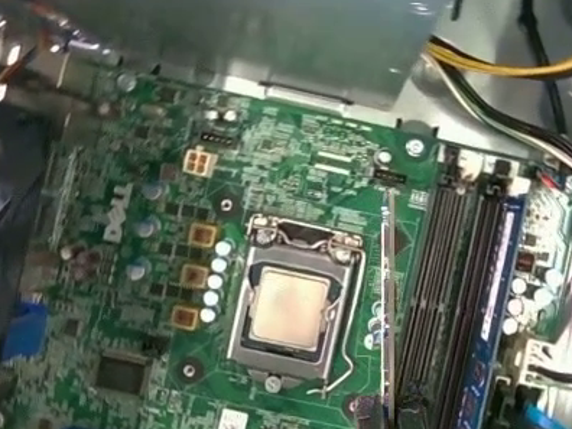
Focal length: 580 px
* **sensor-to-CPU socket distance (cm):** 25.0
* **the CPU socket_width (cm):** 5.0
